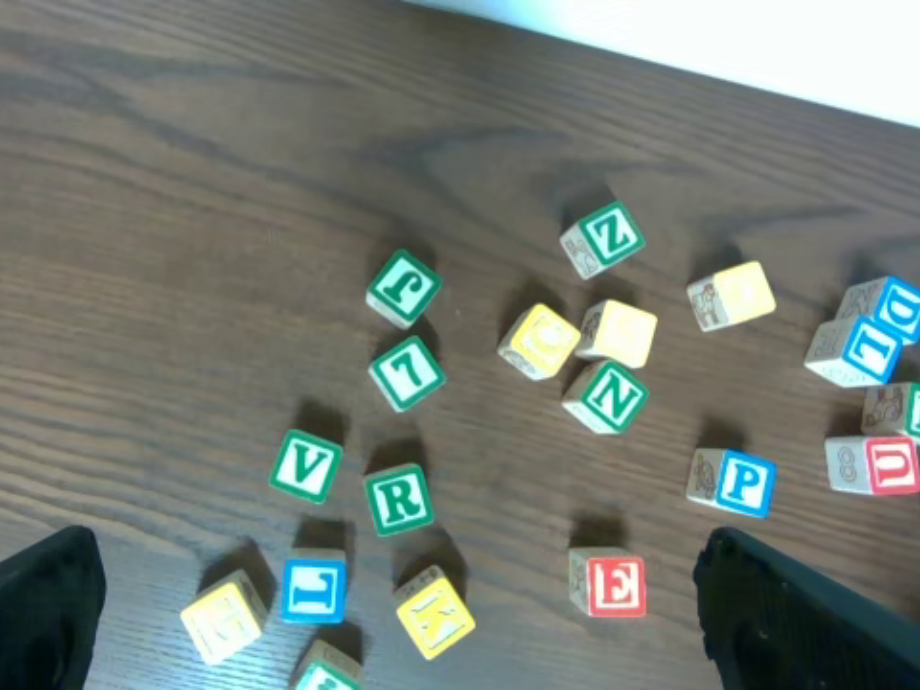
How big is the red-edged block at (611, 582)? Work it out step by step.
True size ≈ 3.8 cm
Edge pixels: (570, 582), (644, 582)
Apparent size = 644 - 570 = 74 px
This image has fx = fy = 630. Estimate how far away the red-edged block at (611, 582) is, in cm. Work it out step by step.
Distance = focal length * true size / apparent size = 630 * 3.8 / 74 = 32.4 cm
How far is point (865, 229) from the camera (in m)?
0.39
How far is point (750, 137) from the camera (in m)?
0.40
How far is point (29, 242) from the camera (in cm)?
35.4
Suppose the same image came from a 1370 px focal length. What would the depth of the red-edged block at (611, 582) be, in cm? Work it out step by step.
Distance = focal length * true size / apparent size = 1370 * 3.8 / 74 = 70.4 cm
